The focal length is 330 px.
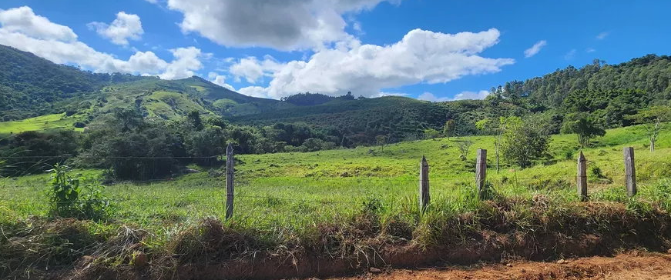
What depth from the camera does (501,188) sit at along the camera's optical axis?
21.6 ft

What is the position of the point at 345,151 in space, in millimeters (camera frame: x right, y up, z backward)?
(1946, -2385, -69875)

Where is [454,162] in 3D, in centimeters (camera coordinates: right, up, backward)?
(1444, -279, -4113)

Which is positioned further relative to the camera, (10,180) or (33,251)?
(10,180)

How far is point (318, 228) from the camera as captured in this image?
458cm

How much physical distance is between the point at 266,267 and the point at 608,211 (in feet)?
17.9

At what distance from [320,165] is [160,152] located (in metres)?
20.5

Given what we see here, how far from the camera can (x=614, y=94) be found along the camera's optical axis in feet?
243

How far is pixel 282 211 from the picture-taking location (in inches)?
234

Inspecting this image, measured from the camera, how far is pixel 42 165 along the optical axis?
5084 millimetres

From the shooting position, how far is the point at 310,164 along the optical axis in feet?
157

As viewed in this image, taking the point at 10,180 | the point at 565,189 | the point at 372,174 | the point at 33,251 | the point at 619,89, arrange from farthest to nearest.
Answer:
the point at 619,89, the point at 372,174, the point at 565,189, the point at 10,180, the point at 33,251

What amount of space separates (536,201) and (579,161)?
151 centimetres

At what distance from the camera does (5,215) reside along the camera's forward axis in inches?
166

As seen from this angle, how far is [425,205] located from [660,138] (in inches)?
1511

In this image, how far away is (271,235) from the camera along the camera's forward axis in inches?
177

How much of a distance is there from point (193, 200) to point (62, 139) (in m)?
22.8

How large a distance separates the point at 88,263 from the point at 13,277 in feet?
2.61

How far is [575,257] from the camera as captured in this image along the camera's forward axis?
16.4 feet

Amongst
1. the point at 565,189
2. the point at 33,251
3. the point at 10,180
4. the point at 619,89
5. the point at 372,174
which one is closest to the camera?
the point at 33,251

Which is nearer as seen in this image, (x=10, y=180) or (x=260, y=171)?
(x=10, y=180)

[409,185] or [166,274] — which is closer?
[166,274]

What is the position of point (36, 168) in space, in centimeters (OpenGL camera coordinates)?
(-446, -43, -469)
